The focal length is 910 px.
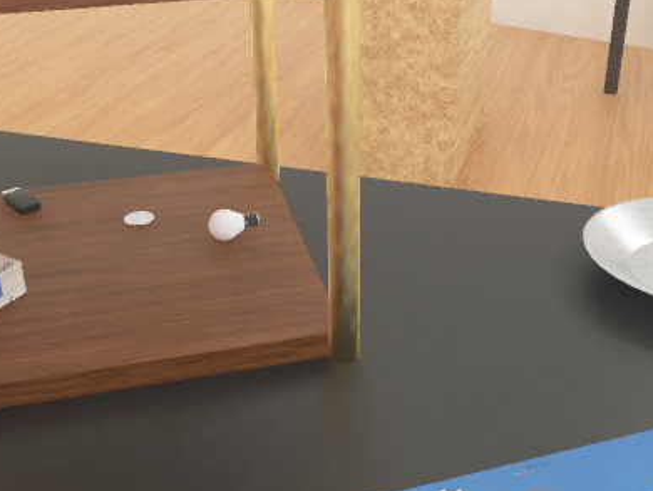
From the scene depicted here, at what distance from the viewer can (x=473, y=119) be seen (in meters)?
2.841

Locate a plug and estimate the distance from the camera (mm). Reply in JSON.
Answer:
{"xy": [22, 200], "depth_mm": 751}

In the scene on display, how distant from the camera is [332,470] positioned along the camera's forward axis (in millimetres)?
515

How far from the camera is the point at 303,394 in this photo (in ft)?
1.877

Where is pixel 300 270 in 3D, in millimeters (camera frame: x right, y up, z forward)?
(-19, -18, 666)

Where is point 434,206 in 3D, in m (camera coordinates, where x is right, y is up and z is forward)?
(0.094, 0.034, 0.791)

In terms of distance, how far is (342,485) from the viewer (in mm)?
505

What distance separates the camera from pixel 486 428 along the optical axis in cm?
54.3

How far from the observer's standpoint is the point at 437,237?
29.29 inches

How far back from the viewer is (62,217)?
745 millimetres

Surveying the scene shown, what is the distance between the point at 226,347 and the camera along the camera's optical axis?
23.04 inches
